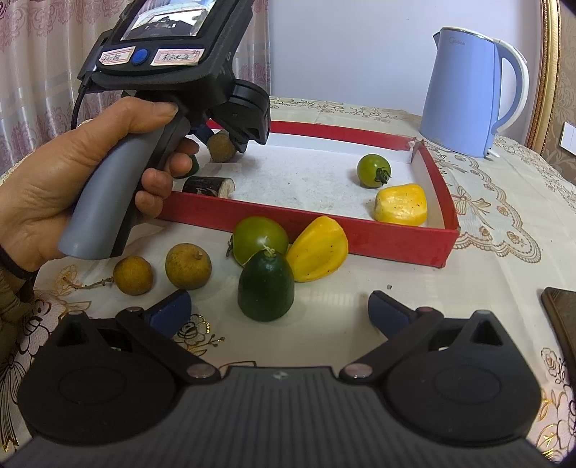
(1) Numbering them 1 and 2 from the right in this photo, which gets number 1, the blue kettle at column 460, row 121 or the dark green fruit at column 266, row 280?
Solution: the blue kettle
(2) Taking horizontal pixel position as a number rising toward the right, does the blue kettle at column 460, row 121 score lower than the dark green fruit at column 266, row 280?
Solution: no
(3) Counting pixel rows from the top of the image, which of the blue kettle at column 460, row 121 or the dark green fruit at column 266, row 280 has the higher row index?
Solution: the dark green fruit
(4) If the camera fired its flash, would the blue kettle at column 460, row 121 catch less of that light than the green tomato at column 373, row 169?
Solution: yes
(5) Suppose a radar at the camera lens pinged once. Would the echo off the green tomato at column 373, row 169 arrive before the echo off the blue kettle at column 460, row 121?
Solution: yes
